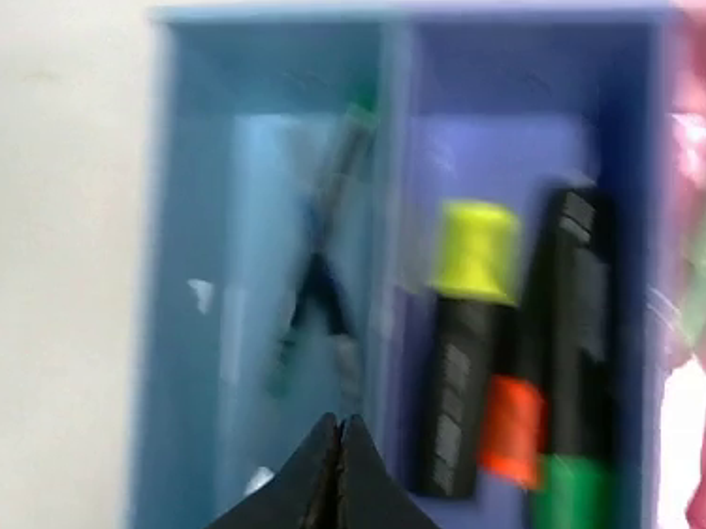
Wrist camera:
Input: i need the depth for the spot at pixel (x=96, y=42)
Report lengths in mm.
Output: about 319 mm
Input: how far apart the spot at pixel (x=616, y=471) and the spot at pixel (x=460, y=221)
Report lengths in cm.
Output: about 9.9 cm
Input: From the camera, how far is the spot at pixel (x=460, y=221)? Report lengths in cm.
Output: about 26.2 cm
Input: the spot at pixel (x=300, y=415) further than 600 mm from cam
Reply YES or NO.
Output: NO
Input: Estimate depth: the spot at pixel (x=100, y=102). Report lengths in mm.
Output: about 314 mm
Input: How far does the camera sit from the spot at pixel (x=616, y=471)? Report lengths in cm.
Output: about 22.4 cm
